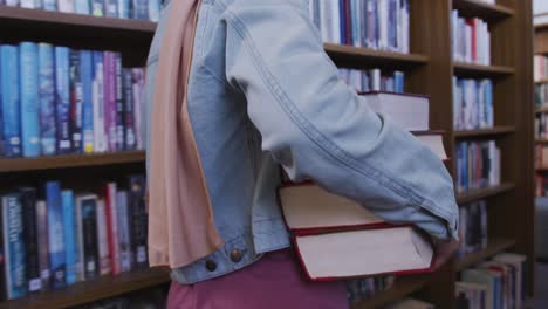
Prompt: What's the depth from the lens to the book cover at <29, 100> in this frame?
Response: Looks like 1277 millimetres.

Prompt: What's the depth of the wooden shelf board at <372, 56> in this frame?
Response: Looks like 1784 millimetres.

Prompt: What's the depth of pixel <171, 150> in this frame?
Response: Looks like 1037 millimetres.

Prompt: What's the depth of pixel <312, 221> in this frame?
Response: Looks like 1073 millimetres.

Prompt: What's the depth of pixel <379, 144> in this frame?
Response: Looks like 985 millimetres.

